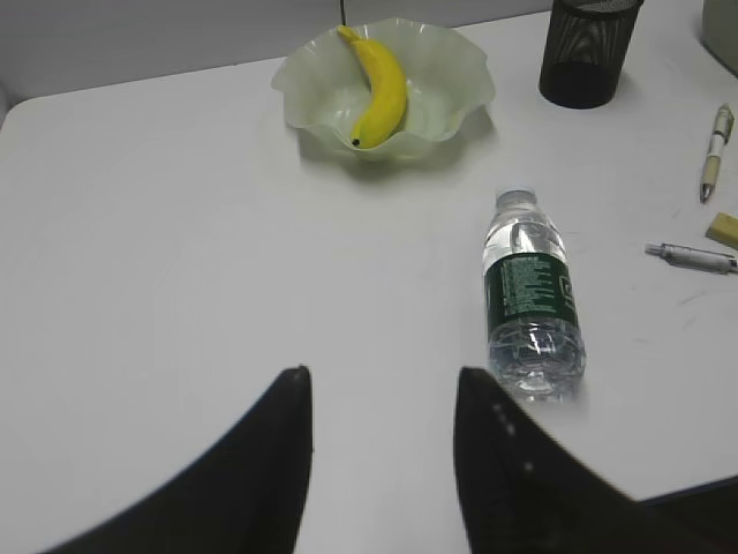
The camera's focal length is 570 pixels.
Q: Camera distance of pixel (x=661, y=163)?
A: 20.5 inches.
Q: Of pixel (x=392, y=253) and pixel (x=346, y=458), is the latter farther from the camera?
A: No.
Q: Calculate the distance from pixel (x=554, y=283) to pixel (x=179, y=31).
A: 20.1 inches.
